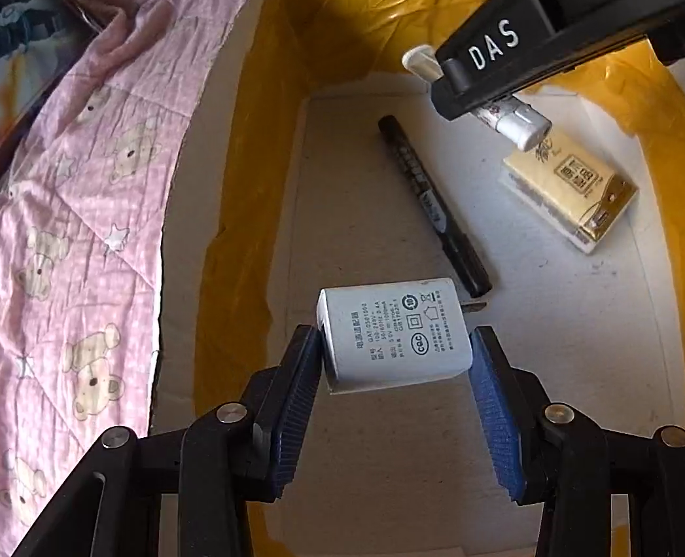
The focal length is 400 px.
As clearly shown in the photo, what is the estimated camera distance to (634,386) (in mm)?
174

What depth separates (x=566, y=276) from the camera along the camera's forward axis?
205 mm

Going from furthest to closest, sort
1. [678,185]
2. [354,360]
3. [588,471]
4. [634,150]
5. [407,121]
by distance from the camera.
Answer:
[407,121], [634,150], [678,185], [354,360], [588,471]

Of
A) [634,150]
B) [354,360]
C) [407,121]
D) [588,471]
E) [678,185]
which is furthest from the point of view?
[407,121]

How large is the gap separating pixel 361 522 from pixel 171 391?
0.395 feet

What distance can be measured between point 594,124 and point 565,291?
138mm

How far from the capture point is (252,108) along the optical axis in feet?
0.59

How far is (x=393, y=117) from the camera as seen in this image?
252mm

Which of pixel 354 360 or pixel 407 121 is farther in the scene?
pixel 407 121

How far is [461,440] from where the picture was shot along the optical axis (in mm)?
182

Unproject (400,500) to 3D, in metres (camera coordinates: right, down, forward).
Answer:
(0.025, 0.109, 0.175)

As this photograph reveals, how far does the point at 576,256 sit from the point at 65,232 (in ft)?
1.22

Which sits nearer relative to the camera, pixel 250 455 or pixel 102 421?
pixel 250 455

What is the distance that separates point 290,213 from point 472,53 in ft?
0.59

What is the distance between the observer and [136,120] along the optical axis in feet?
1.01

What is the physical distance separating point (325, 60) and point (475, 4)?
10.8cm

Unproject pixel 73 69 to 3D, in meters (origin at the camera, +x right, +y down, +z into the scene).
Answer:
(-0.296, -0.206, 0.318)

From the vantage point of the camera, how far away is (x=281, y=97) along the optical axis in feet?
0.74

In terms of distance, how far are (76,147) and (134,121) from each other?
67 millimetres

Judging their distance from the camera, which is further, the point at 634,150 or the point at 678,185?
the point at 634,150

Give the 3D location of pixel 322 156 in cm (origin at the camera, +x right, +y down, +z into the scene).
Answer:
(-1.4, -8.0, 25.9)

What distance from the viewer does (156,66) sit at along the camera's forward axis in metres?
0.33

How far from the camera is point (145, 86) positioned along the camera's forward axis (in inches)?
12.79
